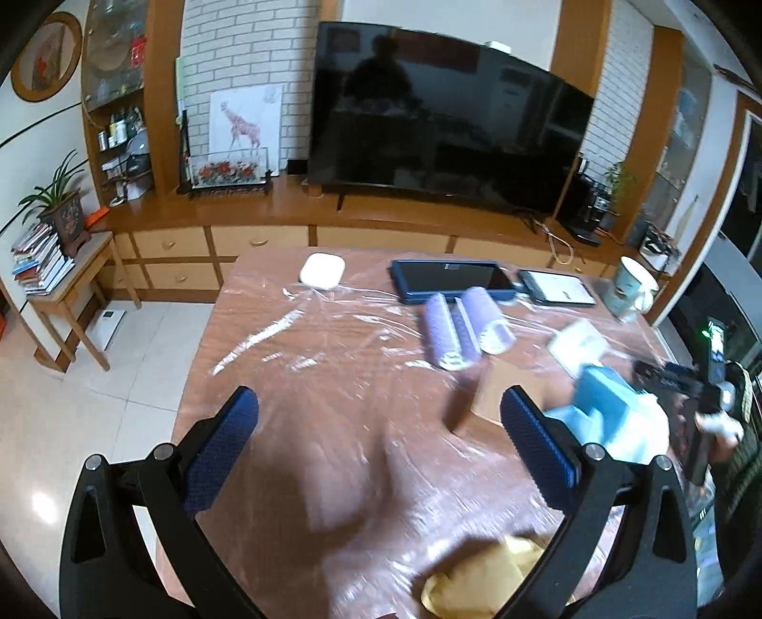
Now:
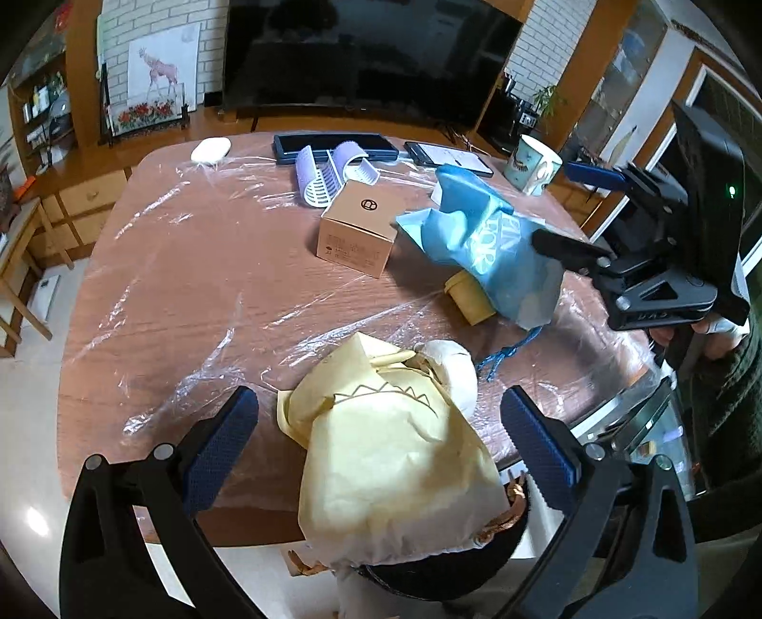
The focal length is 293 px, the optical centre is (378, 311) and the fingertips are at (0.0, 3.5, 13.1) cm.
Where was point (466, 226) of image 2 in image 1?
[602, 429]
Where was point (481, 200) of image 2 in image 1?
[619, 404]
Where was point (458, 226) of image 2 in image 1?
[594, 428]
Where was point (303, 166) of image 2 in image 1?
[436, 321]
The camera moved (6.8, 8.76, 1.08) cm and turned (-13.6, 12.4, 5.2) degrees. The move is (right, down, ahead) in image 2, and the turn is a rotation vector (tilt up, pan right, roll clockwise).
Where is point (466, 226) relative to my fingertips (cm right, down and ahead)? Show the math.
In image 1: (602, 429)
Lens distortion: too large to triangulate
Depth: about 18.6 cm
Right of the camera: about 5.9 cm
Down from the camera: about -5.7 cm
Offset = (right, down, depth) - fingertips = (5.9, -5.7, 18.6) - (0.0, 3.5, 13.1) = (5.9, -9.2, 5.5) cm
Between the fingers? no
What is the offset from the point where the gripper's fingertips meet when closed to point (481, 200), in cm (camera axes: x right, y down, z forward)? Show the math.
In image 1: (619, 404)
Lens distortion: too large to triangulate
Depth: about 18.3 cm
Right of the camera: about 7.1 cm
Down from the camera: about -7.6 cm
Offset = (right, down, depth) - fingertips = (7.1, -7.6, 18.3) - (0.0, 3.5, 13.1) = (7.1, -11.1, 5.2) cm
Between the fingers? no
